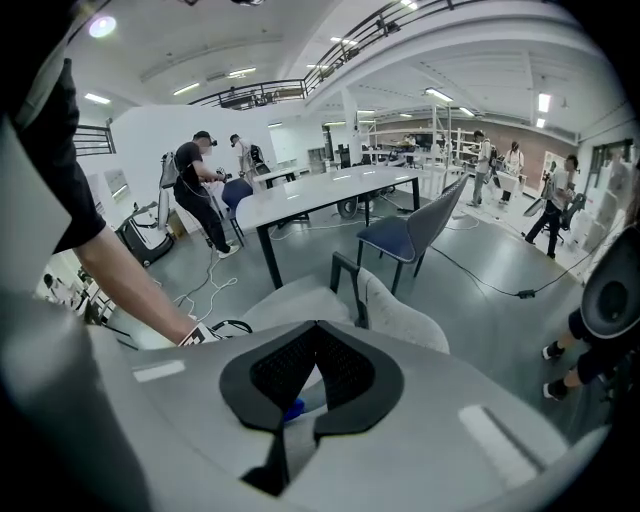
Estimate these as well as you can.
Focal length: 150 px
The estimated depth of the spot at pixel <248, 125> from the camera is 2.67 metres.
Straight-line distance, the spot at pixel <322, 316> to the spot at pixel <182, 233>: 3.97 metres.
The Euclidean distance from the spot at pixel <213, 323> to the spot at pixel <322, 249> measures 1.17 metres.
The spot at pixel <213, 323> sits 0.99 metres from the camera.
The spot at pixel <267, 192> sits 0.87 metres from the camera.
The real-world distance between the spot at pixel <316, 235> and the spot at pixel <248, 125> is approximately 3.25 metres.
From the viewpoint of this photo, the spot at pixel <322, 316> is 0.49 metres away.
